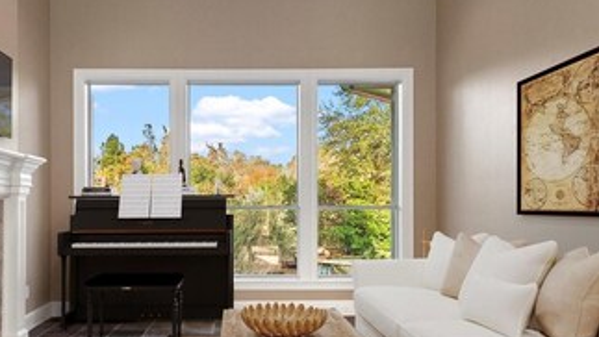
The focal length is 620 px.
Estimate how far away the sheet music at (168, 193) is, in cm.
517.6
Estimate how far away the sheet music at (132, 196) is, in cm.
518.0
